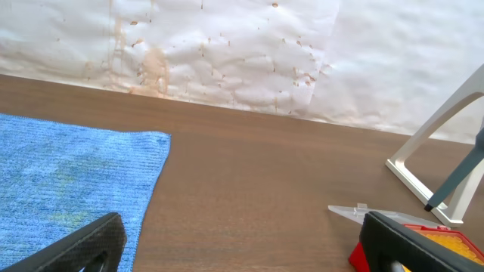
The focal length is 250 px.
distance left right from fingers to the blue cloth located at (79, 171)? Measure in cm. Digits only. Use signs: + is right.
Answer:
-23
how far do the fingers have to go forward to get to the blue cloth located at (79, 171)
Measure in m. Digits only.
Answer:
0.19
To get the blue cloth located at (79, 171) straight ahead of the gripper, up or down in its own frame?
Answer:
down
